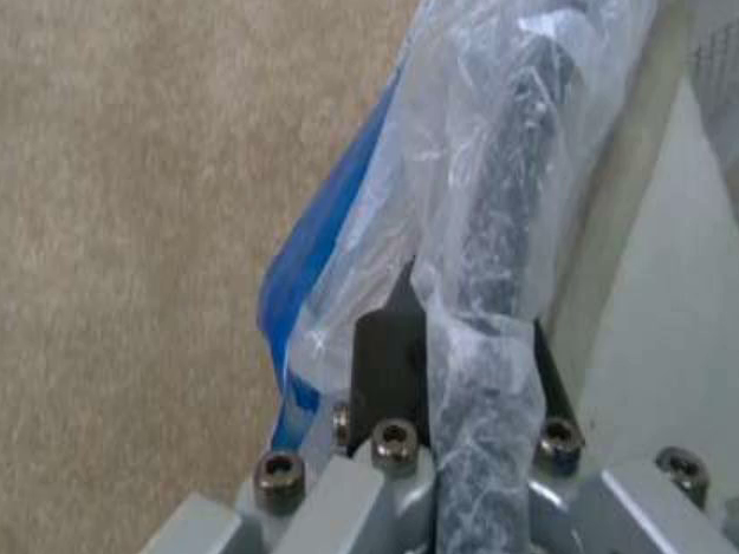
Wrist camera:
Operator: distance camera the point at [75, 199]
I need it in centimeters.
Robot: About 41.3cm.
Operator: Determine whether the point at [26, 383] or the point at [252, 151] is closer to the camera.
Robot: The point at [26, 383].
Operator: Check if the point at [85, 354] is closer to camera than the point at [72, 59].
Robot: Yes.
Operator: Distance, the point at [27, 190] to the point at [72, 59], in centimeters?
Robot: About 9.1cm.
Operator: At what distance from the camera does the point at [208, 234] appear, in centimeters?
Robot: About 41.1cm.
